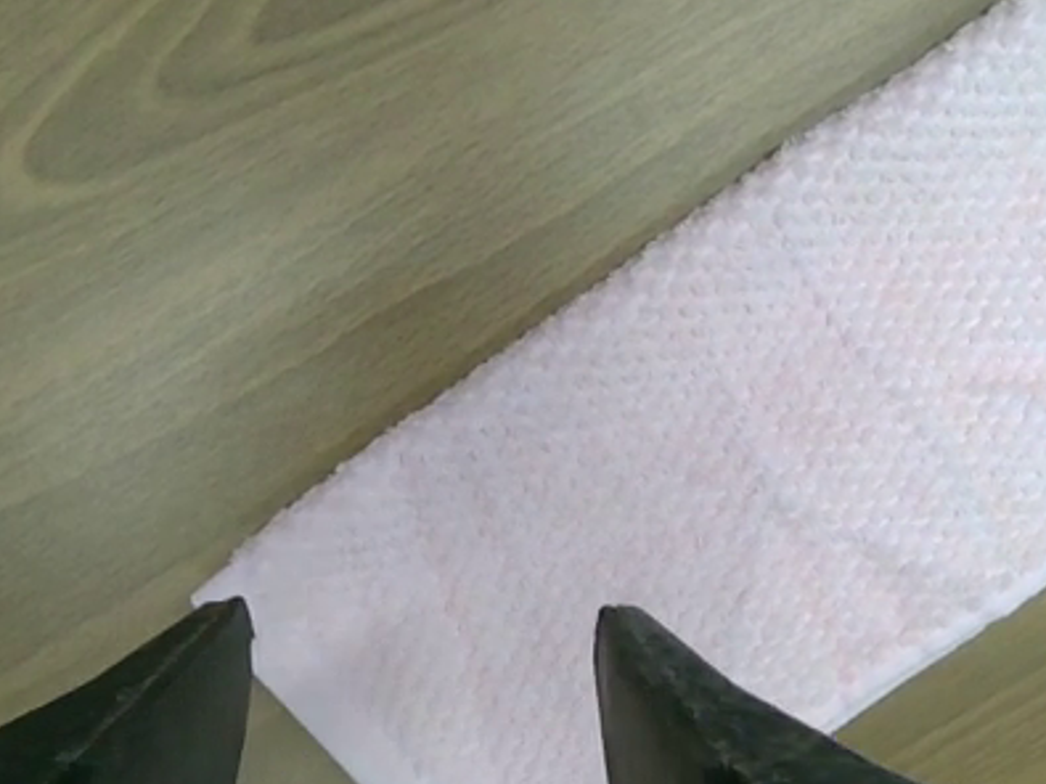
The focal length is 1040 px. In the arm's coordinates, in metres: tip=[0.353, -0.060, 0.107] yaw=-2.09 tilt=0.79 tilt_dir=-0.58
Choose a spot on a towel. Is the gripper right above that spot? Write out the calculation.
Towel: pixel (994, 311)
Spot straight below the gripper: (413, 540)
Offset right in the picture ≈ 0.137 m
Offset up in the picture ≈ 0.053 m
Picture right, in the arm's axes = (cos(yaw), sin(yaw)) = (cos(-2.09), sin(-2.09)) = (-0.496, -0.868)
Picture up, in the arm's axes = (-sin(yaw), cos(yaw)) = (0.868, -0.496)
Move = offset right × picture right + offset up × picture up = 0.137 × (-0.496, -0.868) + 0.053 × (0.868, -0.496) = (-0.022, -0.145) m
New position = tip + move = (0.353, -0.060) + (-0.022, -0.145) = (0.331, -0.205) m
Distance to move = √((-0.022)² + (-0.145)²) = 0.147 m
Lined up (within 0.02 m)? 0.147 ≥ 0.02, so no
